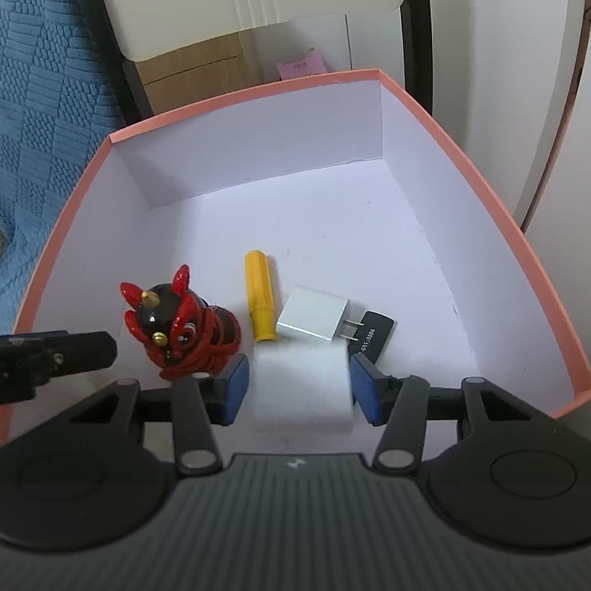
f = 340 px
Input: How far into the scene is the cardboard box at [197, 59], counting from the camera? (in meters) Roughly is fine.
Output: From the viewpoint of this photo, the cardboard box at [197, 59] is 0.64 meters away.
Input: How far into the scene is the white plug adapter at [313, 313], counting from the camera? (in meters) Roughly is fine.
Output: From the viewpoint of this photo, the white plug adapter at [313, 313] is 0.23 meters away.
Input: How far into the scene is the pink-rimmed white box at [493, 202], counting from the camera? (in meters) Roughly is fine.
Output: From the viewpoint of this photo, the pink-rimmed white box at [493, 202] is 0.16 meters away.
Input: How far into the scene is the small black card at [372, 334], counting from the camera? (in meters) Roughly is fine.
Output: From the viewpoint of this photo, the small black card at [372, 334] is 0.23 meters away.
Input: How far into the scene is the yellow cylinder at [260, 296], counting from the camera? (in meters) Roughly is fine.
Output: From the viewpoint of this photo, the yellow cylinder at [260, 296] is 0.26 meters away.
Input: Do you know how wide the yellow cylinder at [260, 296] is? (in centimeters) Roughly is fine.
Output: The real-world width of the yellow cylinder at [260, 296] is close to 2 centimeters.
